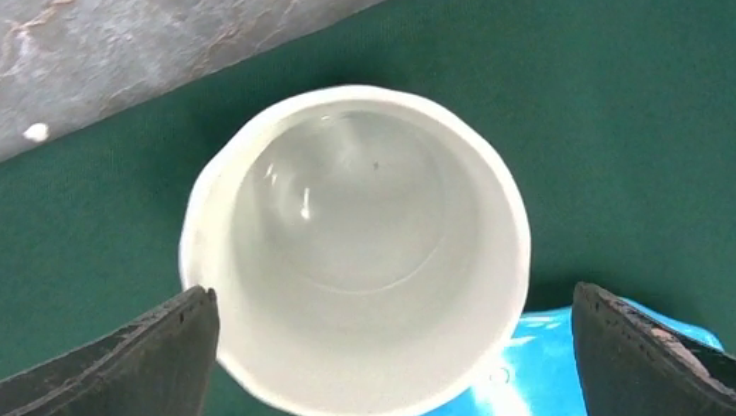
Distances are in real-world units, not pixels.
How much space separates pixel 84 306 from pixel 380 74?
0.462 feet

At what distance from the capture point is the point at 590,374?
0.426 feet

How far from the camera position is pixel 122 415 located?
9.9 cm

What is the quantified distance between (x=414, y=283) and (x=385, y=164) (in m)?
0.046

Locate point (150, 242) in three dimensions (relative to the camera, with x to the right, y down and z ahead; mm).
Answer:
(-80, 13, 232)

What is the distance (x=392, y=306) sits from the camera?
0.225m

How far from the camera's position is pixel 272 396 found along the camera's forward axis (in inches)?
6.94

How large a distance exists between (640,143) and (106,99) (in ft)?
0.708

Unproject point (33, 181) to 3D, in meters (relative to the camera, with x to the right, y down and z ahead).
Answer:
(-0.118, -0.009, 0.221)

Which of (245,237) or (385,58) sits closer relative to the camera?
(245,237)

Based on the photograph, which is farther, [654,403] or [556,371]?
[556,371]

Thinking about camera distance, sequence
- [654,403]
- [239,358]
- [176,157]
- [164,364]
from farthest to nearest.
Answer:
[176,157] → [239,358] → [164,364] → [654,403]

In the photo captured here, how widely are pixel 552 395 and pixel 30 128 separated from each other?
23.1 centimetres

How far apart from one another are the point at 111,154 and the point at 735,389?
0.682 ft

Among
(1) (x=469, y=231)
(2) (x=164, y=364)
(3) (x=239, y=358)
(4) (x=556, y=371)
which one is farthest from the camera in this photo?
(4) (x=556, y=371)

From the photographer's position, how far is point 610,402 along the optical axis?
0.118m

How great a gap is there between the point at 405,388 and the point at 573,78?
0.486 ft

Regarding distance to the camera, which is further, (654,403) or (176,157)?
(176,157)

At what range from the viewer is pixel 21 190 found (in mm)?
221

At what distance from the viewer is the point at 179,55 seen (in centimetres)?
23.0

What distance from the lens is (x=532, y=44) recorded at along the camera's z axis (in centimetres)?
24.7

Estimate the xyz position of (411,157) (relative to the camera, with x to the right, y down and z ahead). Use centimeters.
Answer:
(1.6, -1.9, 23.1)

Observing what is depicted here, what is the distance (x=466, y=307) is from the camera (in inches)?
7.75
